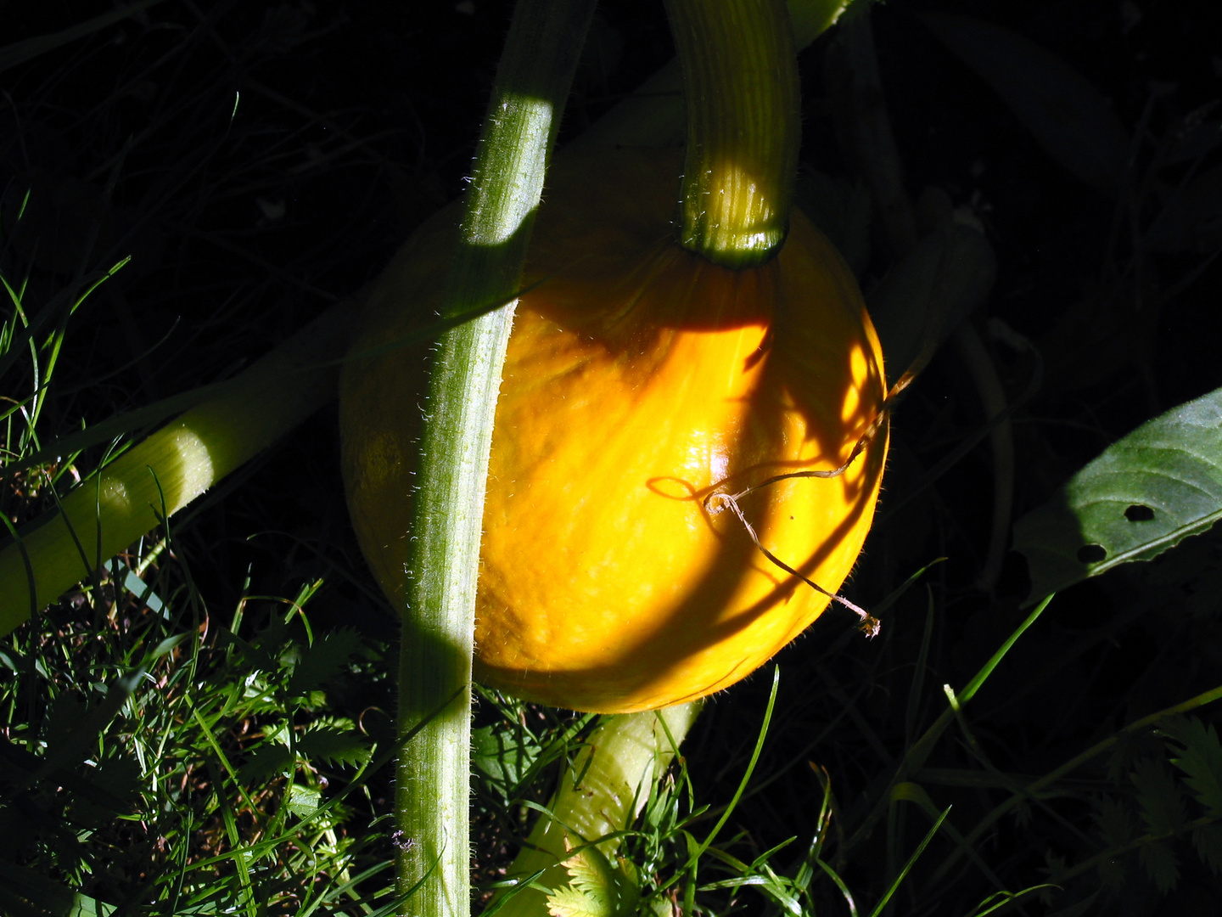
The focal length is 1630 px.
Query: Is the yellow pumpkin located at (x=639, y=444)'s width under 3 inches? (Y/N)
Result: N
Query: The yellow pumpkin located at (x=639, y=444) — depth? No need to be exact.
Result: Roughly 54 centimetres
